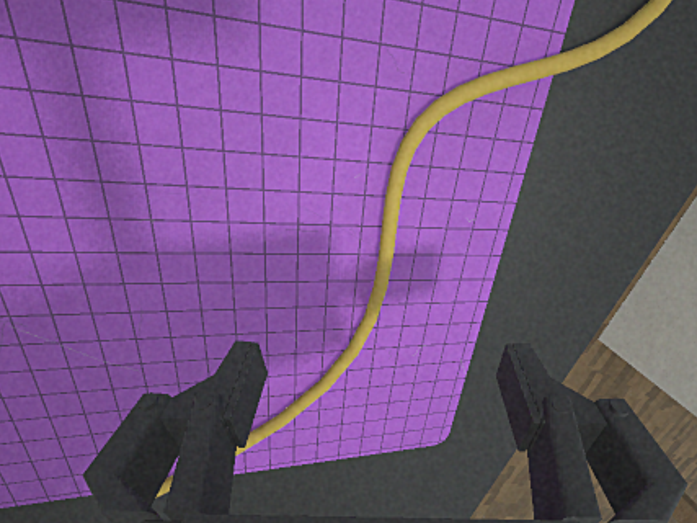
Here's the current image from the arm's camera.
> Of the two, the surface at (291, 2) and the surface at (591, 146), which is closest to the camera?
The surface at (291, 2), it seems.
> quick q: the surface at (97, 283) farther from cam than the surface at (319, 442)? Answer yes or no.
No
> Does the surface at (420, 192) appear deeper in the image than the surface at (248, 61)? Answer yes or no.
Yes
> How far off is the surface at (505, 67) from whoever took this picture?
Estimated at 0.14 m.
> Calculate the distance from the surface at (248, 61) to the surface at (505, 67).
About 0.10 m apart.
